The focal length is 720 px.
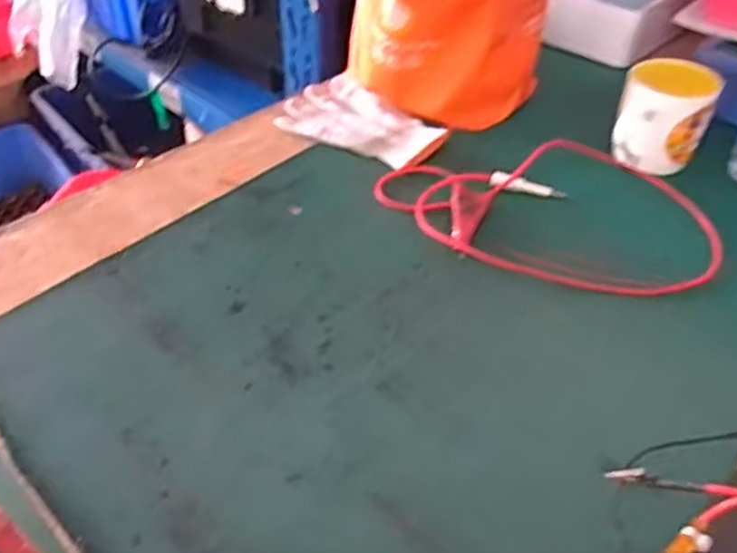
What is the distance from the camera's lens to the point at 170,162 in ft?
2.480

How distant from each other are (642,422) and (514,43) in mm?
460

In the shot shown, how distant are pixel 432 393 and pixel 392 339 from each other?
6.1 centimetres

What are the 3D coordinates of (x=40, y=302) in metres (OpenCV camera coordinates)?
(-0.279, 0.022, 0.601)

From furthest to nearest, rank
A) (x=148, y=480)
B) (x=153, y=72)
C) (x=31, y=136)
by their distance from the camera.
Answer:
(x=31, y=136), (x=153, y=72), (x=148, y=480)

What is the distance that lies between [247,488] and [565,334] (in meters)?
0.280

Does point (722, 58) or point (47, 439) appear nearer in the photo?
point (47, 439)

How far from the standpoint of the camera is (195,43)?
125.5cm

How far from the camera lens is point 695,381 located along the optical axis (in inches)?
22.03

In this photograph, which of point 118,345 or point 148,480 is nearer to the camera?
point 148,480

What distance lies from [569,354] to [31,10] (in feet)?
4.283

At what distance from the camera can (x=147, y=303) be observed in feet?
1.979

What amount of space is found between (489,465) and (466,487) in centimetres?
2.4

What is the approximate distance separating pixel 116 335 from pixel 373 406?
0.217 meters

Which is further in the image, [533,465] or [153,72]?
[153,72]

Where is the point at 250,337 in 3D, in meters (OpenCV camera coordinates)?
(-0.095, 0.050, 0.581)

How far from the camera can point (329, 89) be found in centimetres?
86.2

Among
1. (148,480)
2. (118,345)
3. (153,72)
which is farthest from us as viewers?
(153,72)

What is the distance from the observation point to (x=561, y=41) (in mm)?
944

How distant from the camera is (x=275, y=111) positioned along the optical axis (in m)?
0.830

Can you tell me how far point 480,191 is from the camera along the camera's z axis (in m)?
0.709

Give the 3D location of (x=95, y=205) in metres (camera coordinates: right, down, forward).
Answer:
(-0.270, -0.070, 0.700)

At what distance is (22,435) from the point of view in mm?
499
